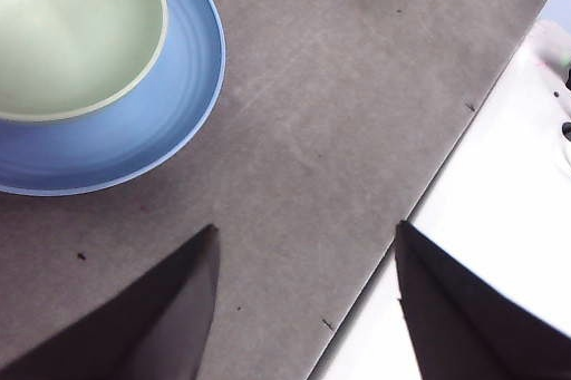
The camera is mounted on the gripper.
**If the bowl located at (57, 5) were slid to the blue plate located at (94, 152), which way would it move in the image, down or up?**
down

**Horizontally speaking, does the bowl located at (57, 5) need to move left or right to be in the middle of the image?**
right

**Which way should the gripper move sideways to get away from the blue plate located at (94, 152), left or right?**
right

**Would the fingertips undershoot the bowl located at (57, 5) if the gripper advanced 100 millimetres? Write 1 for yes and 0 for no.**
1

